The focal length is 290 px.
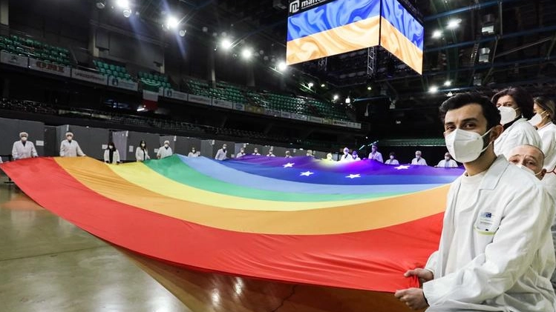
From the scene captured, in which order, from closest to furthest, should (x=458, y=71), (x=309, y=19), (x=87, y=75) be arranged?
(x=309, y=19), (x=87, y=75), (x=458, y=71)

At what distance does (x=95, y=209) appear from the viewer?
3.63 m

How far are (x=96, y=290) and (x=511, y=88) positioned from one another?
127 inches

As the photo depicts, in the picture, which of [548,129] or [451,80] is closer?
[548,129]

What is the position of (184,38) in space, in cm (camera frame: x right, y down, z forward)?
(-637, -801, 1962)

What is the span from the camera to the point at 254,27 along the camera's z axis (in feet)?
51.7

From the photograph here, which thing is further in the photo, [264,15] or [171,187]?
[264,15]

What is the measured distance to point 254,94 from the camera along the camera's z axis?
22.1 m

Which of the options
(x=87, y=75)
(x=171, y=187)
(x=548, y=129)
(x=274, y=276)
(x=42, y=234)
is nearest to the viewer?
(x=274, y=276)

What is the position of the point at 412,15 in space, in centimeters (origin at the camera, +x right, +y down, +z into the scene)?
(315, -329, 689)

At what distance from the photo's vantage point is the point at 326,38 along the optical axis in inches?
250

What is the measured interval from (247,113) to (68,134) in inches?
495

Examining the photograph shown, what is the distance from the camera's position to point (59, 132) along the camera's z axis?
1127cm

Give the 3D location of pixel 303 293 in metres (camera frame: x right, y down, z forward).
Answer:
(0.17, 0.95, 2.00)

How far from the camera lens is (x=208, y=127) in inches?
696

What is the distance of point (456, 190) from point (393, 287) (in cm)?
53

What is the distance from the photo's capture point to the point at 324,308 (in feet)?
6.04

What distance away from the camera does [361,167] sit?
19.7 ft

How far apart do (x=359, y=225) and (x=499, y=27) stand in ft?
44.2

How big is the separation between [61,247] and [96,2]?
612 inches

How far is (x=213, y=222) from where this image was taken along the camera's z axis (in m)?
2.91

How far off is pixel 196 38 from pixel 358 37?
1617 cm
